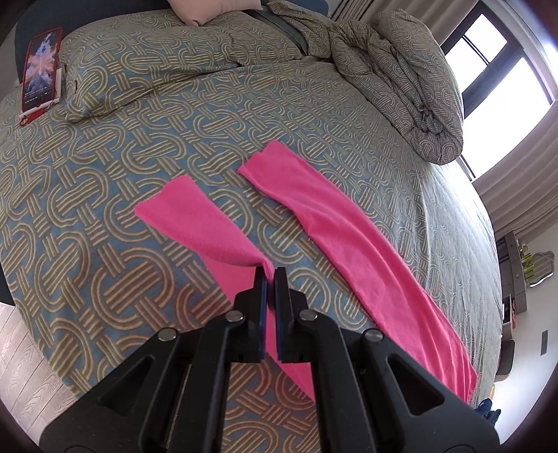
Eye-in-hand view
distance from camera to the spot at (x=328, y=241) (millimeters)? Leave out the unit.
273

Locate the pink pants and estimate the distance from the camera (millimeters).
(x=349, y=237), 287 millimeters

